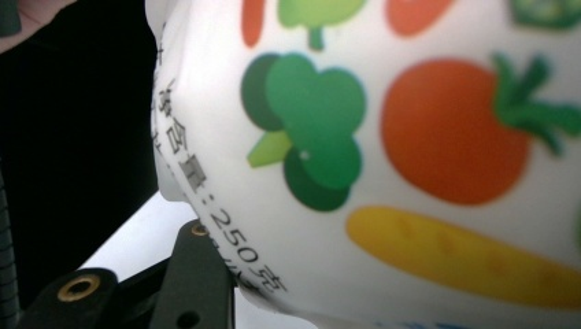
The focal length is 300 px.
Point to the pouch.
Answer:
(411,158)

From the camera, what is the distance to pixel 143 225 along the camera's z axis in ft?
1.113

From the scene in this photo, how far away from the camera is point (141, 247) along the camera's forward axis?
0.303 meters

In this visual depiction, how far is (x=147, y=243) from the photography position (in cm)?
30.4

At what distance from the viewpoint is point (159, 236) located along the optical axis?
300mm

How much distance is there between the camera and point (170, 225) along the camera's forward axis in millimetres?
303

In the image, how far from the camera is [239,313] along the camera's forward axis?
0.584 ft
